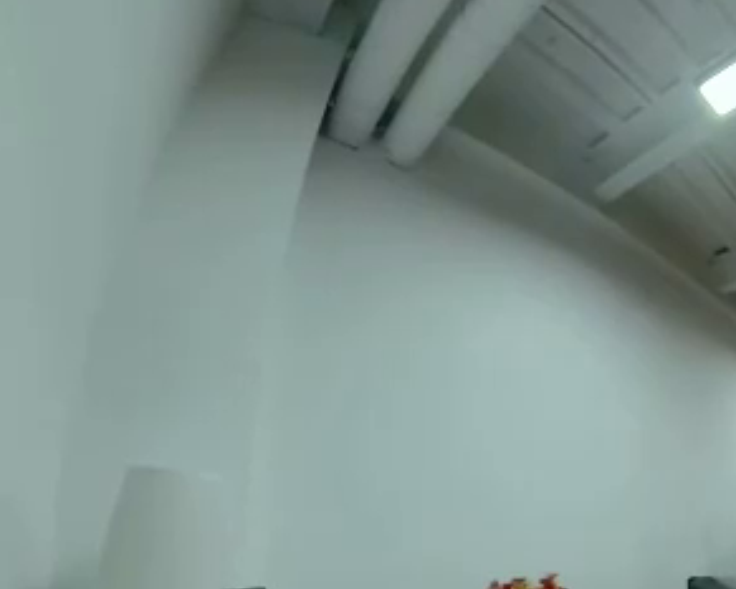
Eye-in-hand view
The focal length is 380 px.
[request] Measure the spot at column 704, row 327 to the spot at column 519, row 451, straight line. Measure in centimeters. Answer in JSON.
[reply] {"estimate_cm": 210.9}
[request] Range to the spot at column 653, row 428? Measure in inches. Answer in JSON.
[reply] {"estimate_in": 59.7}
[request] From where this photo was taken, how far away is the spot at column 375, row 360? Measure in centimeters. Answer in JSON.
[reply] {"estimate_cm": 120.4}
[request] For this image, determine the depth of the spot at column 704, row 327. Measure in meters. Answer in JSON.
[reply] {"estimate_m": 2.103}
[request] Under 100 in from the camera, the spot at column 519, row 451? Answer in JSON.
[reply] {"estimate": true}
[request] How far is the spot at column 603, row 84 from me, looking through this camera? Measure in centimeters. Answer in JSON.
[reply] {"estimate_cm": 161.8}
